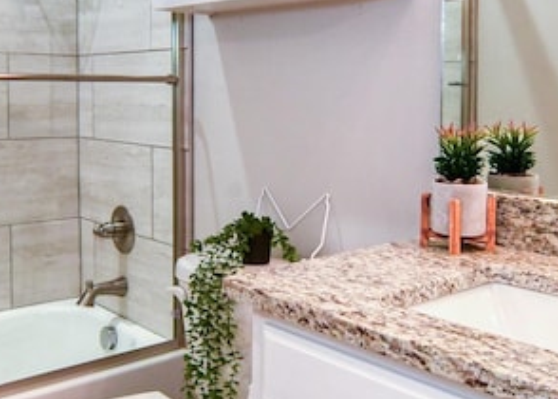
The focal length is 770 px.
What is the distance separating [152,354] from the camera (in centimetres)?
243

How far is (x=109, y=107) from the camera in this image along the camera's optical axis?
2.60 m

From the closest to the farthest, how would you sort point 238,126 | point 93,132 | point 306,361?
point 306,361 → point 238,126 → point 93,132

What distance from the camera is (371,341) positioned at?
103cm

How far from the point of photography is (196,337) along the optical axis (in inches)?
69.6

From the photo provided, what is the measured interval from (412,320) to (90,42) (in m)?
1.91

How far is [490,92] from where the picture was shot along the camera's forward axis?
153 centimetres

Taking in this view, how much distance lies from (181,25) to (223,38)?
9.0 inches

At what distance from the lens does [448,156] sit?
4.87 ft

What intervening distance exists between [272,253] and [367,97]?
46 cm

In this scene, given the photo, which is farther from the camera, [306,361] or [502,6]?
[502,6]

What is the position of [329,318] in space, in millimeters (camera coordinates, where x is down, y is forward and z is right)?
(167, 1092, 71)

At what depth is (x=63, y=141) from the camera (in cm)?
264

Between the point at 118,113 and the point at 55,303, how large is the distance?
67 centimetres

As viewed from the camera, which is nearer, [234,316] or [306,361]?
[306,361]

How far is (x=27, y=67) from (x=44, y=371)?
99cm

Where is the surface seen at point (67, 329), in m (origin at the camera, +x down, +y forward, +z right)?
(0.43, 2.55, -0.70)

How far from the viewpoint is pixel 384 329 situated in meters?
1.02

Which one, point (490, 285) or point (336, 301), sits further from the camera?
point (490, 285)

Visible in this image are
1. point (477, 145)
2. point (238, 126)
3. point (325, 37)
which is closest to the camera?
point (477, 145)

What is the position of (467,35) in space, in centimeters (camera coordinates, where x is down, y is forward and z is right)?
(-33, 155, 38)

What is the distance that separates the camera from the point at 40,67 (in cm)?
257

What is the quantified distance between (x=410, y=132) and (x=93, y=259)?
4.59 feet
